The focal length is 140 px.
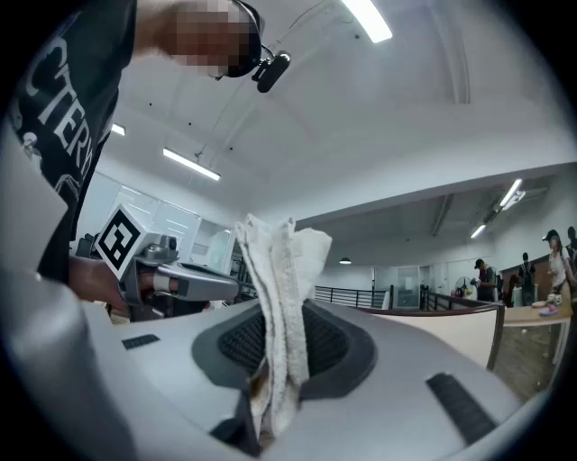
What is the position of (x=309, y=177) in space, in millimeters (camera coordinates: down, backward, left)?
(-899, -2270, -356)

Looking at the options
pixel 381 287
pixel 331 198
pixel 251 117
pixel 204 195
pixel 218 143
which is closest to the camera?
pixel 331 198

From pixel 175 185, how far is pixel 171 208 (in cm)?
56.7

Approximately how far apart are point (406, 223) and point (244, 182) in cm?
531.1

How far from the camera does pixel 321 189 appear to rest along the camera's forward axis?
1978mm

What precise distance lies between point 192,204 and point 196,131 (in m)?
1.666

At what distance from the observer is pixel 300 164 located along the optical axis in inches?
103.03

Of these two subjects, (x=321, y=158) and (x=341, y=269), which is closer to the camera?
(x=321, y=158)

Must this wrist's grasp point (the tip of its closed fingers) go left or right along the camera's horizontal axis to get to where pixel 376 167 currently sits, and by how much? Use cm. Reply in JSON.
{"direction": "right", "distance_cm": 109.3}

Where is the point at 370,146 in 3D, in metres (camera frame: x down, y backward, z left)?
(-1.185, -1.596, -1.150)

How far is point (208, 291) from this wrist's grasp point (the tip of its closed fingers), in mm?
97

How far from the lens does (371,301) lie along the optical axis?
5.351m

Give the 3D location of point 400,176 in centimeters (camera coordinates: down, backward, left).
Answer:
(-57.9, -119.9, -122.7)

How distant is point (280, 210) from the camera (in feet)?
8.283

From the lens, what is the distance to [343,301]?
6.062 m

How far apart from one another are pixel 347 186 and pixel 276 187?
1700mm

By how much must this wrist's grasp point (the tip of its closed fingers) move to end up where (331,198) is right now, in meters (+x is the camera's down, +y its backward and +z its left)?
(-0.475, -1.683, -0.581)

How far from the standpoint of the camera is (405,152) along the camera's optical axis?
1212mm

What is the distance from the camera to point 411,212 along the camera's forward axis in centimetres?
319.4

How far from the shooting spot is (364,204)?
1.445m

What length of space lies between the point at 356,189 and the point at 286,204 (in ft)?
4.178

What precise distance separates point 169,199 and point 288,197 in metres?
2.751

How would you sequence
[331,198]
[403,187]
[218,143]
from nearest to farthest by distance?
[403,187] < [331,198] < [218,143]

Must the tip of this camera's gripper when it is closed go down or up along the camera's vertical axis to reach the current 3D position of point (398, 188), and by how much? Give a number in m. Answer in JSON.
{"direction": "up", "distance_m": 0.486}

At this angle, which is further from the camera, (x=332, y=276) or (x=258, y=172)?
(x=332, y=276)

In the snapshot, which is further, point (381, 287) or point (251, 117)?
point (381, 287)

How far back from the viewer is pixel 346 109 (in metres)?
1.732
